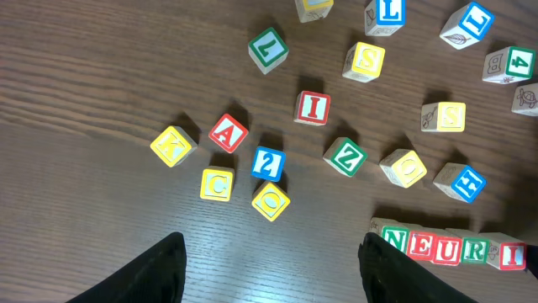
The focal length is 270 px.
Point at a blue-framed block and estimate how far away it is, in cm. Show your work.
Position in the image: (264, 173)
Opposite edges: (264, 178), (272, 149)
Apparent size = sqrt((272 - 264)^2 + (178 - 149)^2) = 30 px
Real size ≈ 3.0 cm
Depth = focal length * real size / apparent size = 270 * 3.0 / 30 = 27.0 cm
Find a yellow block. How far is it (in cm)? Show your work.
Position in the image: (271, 200)
Opposite edges: (258, 190), (282, 210)
Apparent size = sqrt((282 - 258)^2 + (210 - 190)^2) = 31 px
Real size ≈ 3.2 cm
Depth = focal length * real size / apparent size = 270 * 3.2 / 31 = 27.9 cm
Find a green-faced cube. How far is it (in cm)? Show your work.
Position in the image: (345, 156)
Opposite edges: (331, 145), (359, 167)
Apparent size = sqrt((359 - 331)^2 + (167 - 145)^2) = 36 px
Real size ≈ 3.8 cm
Depth = focal length * real size / apparent size = 270 * 3.8 / 36 = 28.5 cm
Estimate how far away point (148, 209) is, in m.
0.299
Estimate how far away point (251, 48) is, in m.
0.268
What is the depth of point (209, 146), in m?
0.299
